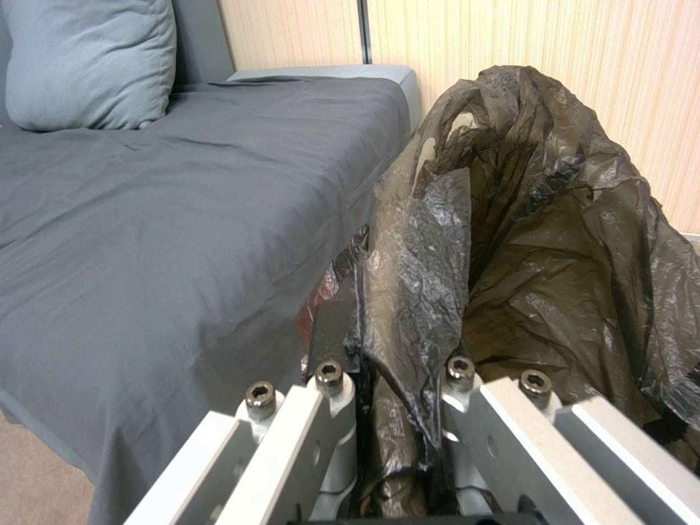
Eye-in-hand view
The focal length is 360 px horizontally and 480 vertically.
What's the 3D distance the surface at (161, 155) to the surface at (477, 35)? 633 millimetres
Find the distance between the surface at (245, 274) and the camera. 373 millimetres
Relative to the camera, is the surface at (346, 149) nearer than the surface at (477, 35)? yes
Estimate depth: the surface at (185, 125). 723 millimetres
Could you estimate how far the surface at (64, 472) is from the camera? 590 millimetres
